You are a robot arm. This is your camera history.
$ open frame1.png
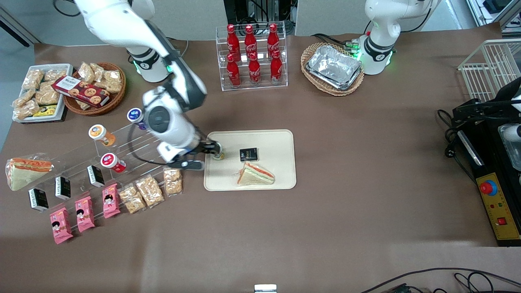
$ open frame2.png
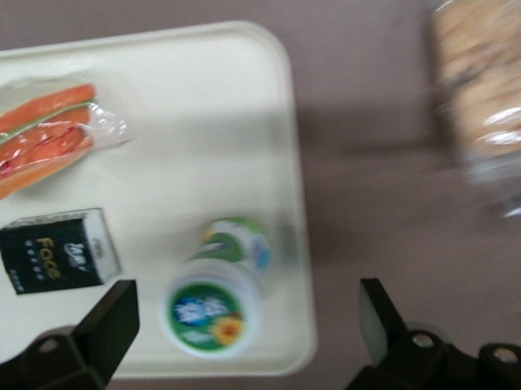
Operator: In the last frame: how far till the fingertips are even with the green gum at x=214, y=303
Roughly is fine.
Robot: 2cm
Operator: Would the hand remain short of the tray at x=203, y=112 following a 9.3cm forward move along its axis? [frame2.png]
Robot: yes
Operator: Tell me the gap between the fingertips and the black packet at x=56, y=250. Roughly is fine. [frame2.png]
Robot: 19cm
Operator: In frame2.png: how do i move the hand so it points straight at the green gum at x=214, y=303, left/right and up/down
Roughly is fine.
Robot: 2cm to the left, 2cm down
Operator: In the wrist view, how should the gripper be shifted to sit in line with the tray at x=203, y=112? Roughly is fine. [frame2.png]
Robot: 4cm to the left, 7cm up
